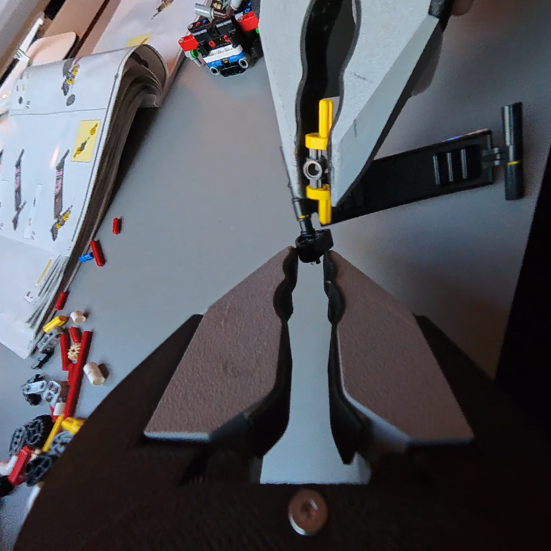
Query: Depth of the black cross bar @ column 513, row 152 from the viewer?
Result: 13.5 cm
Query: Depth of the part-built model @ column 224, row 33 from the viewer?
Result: 27.2 cm
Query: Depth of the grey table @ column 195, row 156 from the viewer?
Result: 28.0 cm
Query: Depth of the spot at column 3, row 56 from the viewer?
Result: 43.5 cm
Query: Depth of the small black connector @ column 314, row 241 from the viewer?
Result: 13.6 cm
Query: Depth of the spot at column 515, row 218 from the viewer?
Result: 13.9 cm
